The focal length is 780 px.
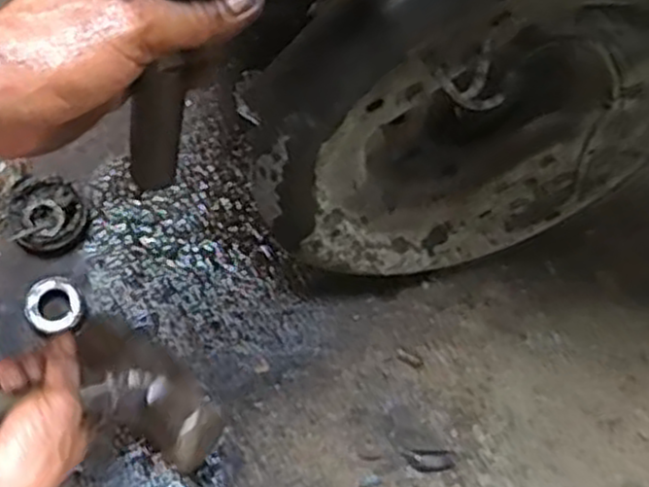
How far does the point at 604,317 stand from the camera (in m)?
0.738

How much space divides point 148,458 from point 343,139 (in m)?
0.310

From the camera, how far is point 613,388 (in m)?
0.713

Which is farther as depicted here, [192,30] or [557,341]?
[557,341]

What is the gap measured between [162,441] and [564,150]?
14.91 inches

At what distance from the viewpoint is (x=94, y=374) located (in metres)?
0.514

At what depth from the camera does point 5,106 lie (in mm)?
285

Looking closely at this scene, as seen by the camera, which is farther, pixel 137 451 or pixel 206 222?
pixel 206 222

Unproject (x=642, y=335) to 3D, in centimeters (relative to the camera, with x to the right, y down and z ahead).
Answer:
(26.7, 7.8, 73.5)

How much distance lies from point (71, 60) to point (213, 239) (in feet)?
1.412

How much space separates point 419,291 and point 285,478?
203 mm

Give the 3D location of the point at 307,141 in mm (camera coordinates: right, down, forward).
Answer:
(-12, -65, 500)

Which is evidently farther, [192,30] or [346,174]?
[346,174]

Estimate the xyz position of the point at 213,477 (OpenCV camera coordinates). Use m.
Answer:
(-0.092, 0.191, 0.638)

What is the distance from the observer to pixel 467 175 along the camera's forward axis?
2.139 feet

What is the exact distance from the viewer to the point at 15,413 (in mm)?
430

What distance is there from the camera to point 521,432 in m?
0.687

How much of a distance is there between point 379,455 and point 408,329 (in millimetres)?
111

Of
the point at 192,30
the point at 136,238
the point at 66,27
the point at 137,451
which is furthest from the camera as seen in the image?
the point at 136,238

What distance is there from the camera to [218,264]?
2.312ft

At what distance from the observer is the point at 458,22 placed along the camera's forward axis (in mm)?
460

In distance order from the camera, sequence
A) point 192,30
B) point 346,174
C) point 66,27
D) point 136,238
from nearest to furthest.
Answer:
point 66,27
point 192,30
point 346,174
point 136,238

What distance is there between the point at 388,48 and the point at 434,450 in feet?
1.150
